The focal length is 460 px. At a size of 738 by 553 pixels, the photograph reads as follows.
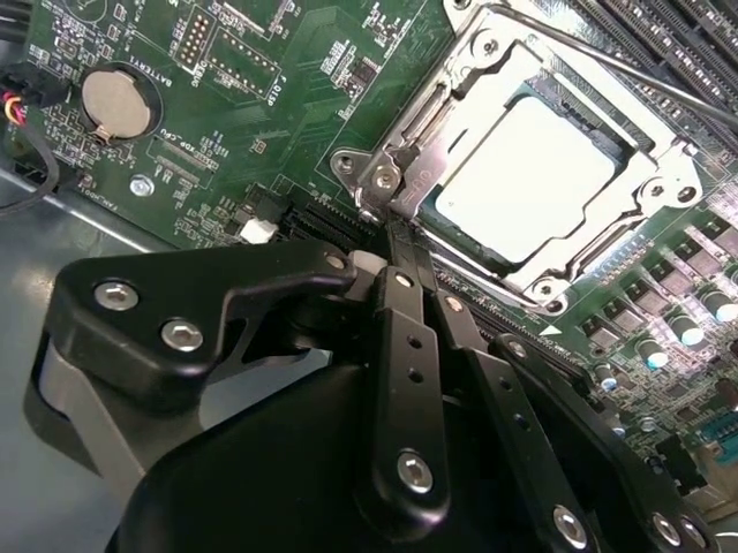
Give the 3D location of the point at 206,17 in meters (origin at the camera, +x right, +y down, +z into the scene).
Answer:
(-0.044, -0.071, 0.125)

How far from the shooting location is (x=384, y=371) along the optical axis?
0.262 ft

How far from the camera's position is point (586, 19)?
11.9cm

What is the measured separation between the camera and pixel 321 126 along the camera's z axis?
0.140m

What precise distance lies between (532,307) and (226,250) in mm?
119

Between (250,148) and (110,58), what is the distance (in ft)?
0.153

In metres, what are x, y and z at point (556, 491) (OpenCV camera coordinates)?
(0.029, 0.034, 0.070)

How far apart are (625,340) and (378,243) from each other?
4.25 inches

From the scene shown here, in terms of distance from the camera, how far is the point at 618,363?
18.5 cm

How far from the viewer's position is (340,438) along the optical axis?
0.235ft

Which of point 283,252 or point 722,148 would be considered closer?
point 283,252

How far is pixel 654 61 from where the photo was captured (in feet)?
0.404

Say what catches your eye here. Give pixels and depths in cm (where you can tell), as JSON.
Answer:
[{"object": "cpu cover", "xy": [461, 86], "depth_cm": 12.6}, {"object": "thin wire locking lever", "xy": [600, 59]}, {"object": "round coin battery", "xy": [117, 103], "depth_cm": 13.3}]

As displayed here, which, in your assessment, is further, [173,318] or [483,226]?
[483,226]

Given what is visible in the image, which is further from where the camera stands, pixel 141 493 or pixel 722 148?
pixel 722 148

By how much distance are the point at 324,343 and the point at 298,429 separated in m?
0.042

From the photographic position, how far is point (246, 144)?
0.144 meters

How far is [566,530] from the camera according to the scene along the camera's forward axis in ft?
0.209
